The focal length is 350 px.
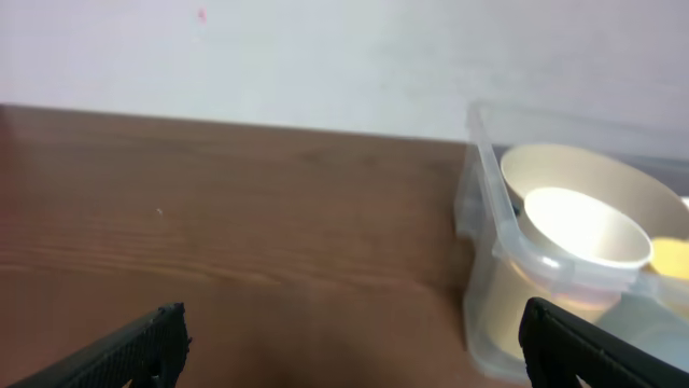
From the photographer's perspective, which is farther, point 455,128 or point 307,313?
point 455,128

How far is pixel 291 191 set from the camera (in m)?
0.457

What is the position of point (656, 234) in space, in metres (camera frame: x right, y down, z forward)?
(0.290, 0.037, 0.324)

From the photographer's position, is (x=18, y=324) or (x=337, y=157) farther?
(x=337, y=157)

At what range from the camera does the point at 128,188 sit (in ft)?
1.408

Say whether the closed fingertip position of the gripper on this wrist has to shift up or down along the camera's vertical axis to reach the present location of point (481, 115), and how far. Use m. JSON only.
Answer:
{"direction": "up", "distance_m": 0.123}

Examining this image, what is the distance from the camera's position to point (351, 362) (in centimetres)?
27.3

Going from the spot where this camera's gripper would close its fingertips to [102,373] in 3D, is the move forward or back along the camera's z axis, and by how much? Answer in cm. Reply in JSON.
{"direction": "back", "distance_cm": 3.1}

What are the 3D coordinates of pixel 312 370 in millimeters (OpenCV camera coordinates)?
(-27, 133, 264)

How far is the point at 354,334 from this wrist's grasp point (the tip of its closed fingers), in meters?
0.215

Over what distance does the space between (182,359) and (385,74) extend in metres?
0.540

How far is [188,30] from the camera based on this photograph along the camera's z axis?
0.528m

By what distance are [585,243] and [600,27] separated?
46.0cm

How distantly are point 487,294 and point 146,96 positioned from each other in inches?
23.62

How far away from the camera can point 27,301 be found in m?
0.287

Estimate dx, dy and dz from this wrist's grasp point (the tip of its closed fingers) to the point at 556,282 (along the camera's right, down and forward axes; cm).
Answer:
(12.1, 1.7, 10.5)

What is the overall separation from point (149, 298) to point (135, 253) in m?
0.063

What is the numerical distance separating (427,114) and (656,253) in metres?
0.408

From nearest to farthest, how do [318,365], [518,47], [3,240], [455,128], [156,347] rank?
[156,347] < [318,365] < [3,240] < [518,47] < [455,128]

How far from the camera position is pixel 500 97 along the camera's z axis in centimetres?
58.5

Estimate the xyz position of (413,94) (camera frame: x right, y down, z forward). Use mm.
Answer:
(111, -168, 583)

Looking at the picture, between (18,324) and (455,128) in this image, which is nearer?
(18,324)

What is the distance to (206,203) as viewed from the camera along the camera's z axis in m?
0.420

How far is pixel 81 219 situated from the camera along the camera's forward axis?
37.5 centimetres

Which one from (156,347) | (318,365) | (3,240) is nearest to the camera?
(156,347)

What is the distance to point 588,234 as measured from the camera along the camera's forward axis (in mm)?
242

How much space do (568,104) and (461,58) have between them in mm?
211
